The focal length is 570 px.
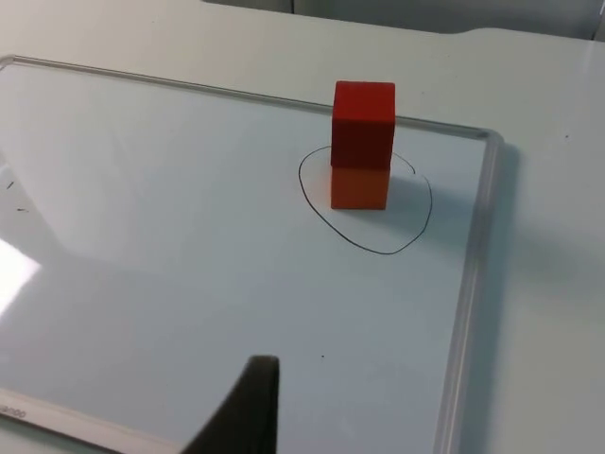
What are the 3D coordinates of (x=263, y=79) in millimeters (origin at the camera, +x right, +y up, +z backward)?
(-44, 188, -662)

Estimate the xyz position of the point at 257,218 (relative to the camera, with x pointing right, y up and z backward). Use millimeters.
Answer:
(-39, 23, -511)

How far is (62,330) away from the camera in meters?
0.443

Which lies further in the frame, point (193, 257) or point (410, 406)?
point (193, 257)

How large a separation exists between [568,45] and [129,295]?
0.572 meters

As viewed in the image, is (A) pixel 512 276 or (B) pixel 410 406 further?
(A) pixel 512 276

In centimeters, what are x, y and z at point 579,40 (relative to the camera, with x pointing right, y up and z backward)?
(33.0, 24.2, -69.0)

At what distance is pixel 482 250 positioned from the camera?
0.482m

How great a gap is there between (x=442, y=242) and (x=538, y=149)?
0.163m

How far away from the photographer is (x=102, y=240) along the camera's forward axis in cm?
50.1

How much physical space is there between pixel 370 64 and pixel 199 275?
350mm

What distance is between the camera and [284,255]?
482mm

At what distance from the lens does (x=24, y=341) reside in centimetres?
43.8

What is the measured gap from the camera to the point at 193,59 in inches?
27.40

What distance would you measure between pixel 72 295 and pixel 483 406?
1.056 feet

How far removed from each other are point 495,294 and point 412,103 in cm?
25.5

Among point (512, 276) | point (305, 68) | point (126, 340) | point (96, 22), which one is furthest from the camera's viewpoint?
point (96, 22)

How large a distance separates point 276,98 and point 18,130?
10.74 inches

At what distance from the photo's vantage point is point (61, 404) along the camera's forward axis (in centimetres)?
40.4

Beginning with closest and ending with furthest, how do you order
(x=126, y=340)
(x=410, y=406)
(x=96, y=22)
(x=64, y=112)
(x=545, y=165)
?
(x=410, y=406)
(x=126, y=340)
(x=545, y=165)
(x=64, y=112)
(x=96, y=22)

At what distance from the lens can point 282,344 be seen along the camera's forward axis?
427mm

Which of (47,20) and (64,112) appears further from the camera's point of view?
(47,20)

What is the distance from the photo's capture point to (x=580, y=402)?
15.52 inches
